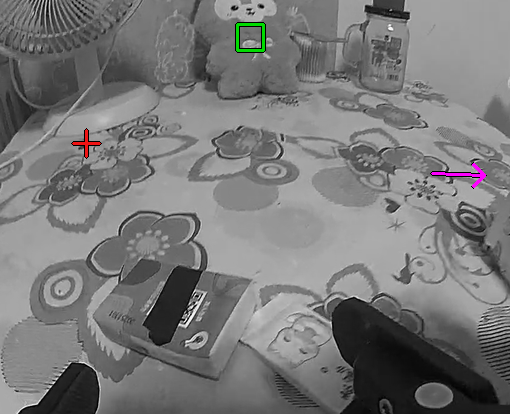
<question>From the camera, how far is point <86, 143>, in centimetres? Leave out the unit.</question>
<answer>40.8</answer>
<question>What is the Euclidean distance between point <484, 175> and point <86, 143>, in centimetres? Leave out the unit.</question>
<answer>45.1</answer>
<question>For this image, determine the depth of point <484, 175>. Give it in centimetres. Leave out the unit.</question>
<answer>34.8</answer>
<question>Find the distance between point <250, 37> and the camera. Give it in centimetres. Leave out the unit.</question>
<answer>48.6</answer>
